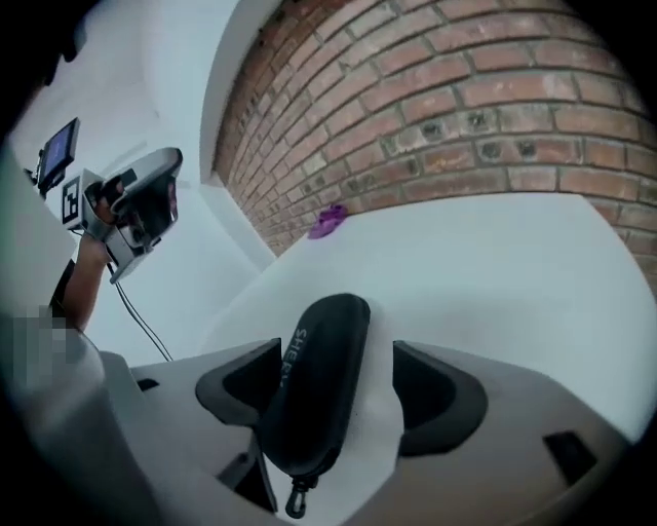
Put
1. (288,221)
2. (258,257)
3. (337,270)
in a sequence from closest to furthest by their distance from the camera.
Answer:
1. (337,270)
2. (288,221)
3. (258,257)

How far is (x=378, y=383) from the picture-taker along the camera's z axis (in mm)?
115

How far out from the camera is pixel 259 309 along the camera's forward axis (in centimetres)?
33.3

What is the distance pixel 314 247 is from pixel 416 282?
1.080ft

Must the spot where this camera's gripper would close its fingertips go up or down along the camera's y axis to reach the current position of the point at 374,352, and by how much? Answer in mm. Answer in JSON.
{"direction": "down", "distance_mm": 35}

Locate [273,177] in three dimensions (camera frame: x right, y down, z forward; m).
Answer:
(-0.259, -0.391, 0.609)

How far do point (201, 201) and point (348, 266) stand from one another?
1354 millimetres

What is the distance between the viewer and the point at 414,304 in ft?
0.53

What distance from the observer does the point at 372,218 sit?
1.354 ft

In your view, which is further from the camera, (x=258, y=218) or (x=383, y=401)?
(x=258, y=218)

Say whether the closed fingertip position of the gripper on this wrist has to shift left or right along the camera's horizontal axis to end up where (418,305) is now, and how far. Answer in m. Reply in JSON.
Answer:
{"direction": "right", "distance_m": 0.103}

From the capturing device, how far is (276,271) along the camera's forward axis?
465mm

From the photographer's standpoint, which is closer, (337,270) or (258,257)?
(337,270)

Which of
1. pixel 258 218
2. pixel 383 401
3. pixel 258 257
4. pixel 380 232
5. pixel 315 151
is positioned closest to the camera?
pixel 383 401

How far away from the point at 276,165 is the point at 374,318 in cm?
66.4

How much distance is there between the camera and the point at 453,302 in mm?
135

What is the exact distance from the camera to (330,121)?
12.67 inches

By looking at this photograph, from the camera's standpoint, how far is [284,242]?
102.1 cm

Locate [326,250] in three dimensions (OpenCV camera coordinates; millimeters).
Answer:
(-13, -39, 396)

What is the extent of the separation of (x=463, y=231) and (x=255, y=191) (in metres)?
0.95

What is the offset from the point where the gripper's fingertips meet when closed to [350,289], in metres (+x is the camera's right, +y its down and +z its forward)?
(0.036, -0.016, 0.129)

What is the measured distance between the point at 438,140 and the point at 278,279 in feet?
1.64

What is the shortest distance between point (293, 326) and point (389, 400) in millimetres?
172

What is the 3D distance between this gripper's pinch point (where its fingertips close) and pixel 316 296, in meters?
0.16

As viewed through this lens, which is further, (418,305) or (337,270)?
(337,270)

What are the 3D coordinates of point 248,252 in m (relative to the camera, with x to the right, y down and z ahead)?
(-0.711, -0.113, 1.230)

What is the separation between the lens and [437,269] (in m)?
0.18
